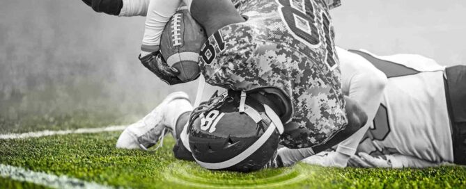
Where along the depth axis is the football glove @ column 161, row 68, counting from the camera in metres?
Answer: about 2.12 meters
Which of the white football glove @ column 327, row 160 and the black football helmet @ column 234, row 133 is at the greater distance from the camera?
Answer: the white football glove
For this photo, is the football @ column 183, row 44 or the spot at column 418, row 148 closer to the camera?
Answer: the football @ column 183, row 44
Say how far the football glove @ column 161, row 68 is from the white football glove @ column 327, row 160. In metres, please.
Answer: about 0.83 meters
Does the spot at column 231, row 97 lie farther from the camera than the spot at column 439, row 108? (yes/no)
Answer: no
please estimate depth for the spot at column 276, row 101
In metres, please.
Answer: about 1.96 meters
